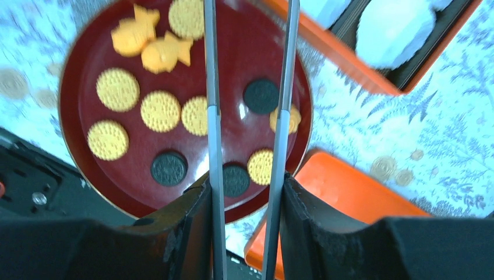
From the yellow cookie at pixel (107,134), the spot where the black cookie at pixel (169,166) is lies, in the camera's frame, 7.2 cm to the right, 4.1 cm down and 1.6 cm forward.
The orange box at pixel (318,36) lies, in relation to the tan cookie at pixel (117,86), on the right side of it in the image.
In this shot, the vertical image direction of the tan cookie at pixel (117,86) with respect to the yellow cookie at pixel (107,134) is up.
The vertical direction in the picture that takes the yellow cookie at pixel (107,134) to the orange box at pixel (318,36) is up.
